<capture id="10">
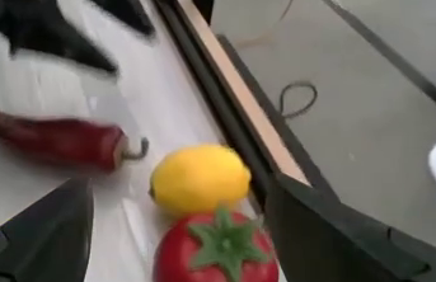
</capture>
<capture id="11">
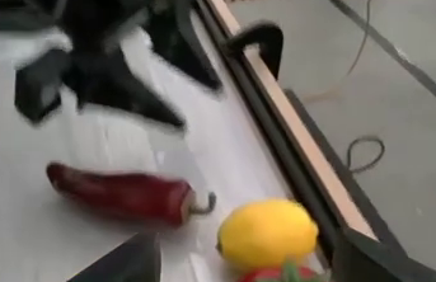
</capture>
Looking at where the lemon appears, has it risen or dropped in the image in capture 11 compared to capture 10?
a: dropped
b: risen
a: dropped
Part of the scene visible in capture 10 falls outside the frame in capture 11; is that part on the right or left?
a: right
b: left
a: right
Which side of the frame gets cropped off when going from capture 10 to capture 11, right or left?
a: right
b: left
a: right
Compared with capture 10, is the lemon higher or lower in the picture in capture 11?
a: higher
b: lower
b: lower
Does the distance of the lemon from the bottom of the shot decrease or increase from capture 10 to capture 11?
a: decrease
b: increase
a: decrease
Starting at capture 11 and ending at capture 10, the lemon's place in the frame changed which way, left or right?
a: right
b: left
b: left
